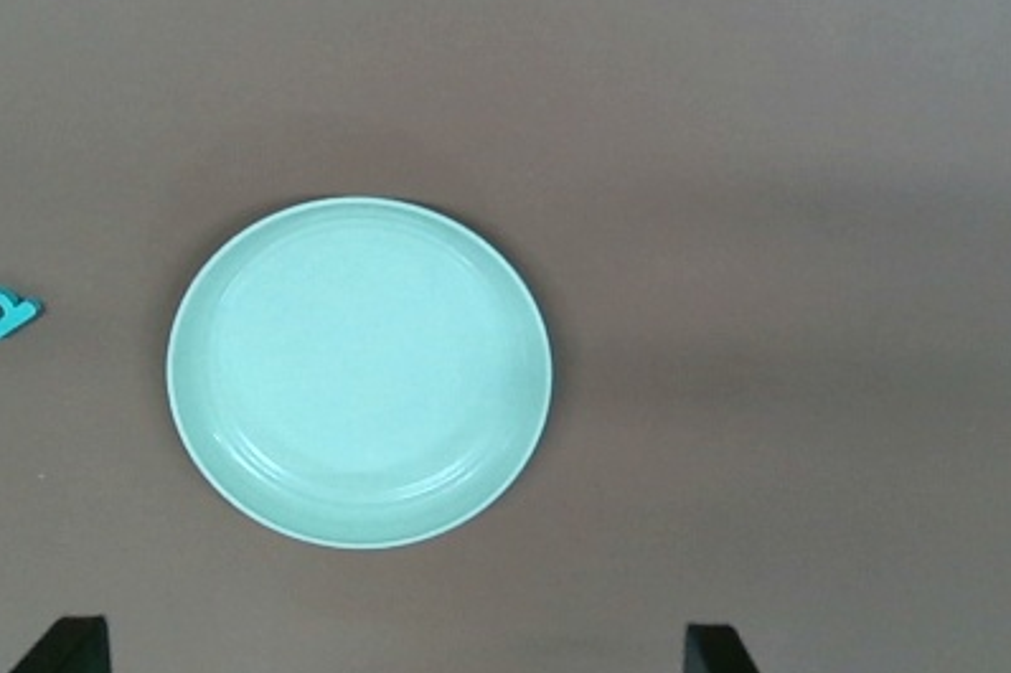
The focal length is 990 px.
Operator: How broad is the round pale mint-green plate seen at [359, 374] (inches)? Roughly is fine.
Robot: approximately 8 inches
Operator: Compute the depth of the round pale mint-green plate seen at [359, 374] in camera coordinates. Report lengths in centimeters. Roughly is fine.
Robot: approximately 53 centimeters
